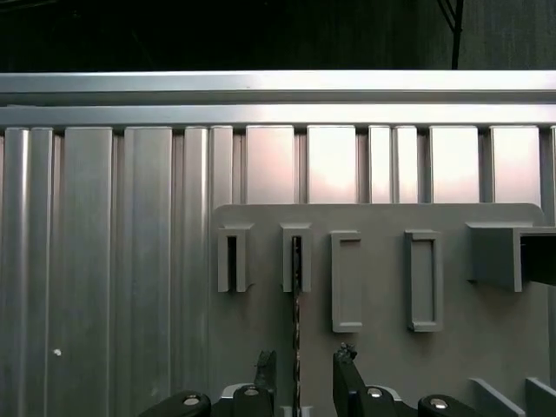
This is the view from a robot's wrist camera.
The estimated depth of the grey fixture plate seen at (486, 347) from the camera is 211 mm.
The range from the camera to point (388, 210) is 213 mm.
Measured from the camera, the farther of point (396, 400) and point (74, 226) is point (74, 226).
